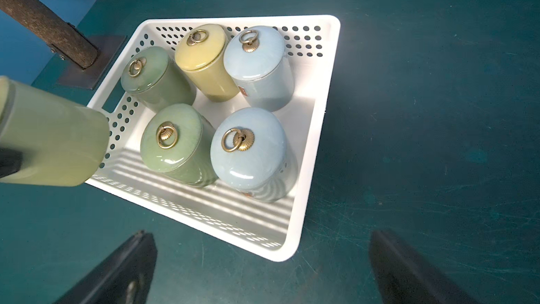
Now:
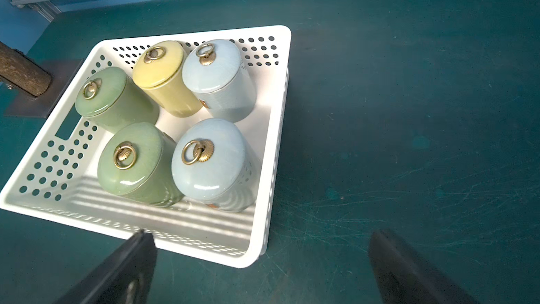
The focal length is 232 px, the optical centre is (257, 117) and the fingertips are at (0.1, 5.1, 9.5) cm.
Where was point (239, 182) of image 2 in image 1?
[275, 174]
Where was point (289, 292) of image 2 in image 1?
[317, 290]
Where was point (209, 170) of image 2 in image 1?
[248, 160]
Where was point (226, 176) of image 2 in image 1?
[264, 168]
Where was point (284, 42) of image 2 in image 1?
[331, 33]
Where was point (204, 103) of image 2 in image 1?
[242, 90]
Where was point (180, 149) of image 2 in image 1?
[220, 135]
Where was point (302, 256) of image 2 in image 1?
[333, 256]
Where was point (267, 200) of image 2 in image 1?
[305, 197]
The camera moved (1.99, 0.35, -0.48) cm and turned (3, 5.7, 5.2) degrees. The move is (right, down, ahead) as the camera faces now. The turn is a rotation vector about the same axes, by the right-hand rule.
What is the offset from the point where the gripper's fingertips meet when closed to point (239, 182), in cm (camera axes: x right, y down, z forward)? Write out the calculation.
In image 1: (275, 174)
Lens distortion: small
Without the rotation = (275, 174) rotated by (-3, -5.7, -5.2) degrees = (258, 186)
Parallax in x = 258 - 239 = 19 px
Pixels from centre = 258 - 257 = 1 px
Depth = (focal length × move right - pixels from centre × move ahead) / parallax = (232 × 1.99 - 1 × (-0.48)) / 19 = (461.68 - (-0.48)) / 19 = 462.16 / 19 = 24.3 cm
Right of the camera ≈ -1.8 cm
Down from the camera ≈ 6.4 cm
From the fingertips = (right, down, depth) - fingertips = (-1.8, 6.4, 24.3) - (0.1, 5.1, 9.5) = (-1.9, 1.3, 14.8) cm
Between the fingers? no
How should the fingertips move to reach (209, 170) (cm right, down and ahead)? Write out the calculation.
In image 1: (248, 160)
Lens distortion: small
Without the rotation = (248, 160) rotated by (-3, -5.7, -5.2) degrees = (229, 175)
Parallax in x = 229 - 209 = 20 px
Pixels from centre = 229 - 257 = -28 px
Depth = (focal length × move right - pixels from centre × move ahead) / parallax = (232 × 1.99 - (-28) × (-0.48)) / 20 = (461.68 - 13.44) / 20 = 448.24 / 20 = 22.4 cm
Right of the camera ≈ -4.6 cm
Down from the camera ≈ 4.8 cm
From the fingertips = (right, down, depth) - fingertips = (-4.6, 4.8, 22.4) - (0.1, 5.1, 9.5) = (-4.7, -0.3, 12.9) cm
Between the fingers? no
